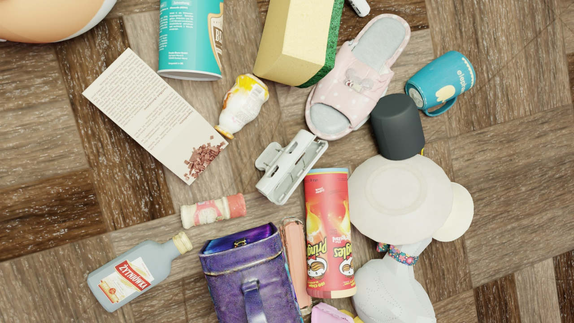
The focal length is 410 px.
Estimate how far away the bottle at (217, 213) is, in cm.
70.1
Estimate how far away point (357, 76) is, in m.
0.699
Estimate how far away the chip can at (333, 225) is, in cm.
72.0
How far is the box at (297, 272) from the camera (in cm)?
75.1
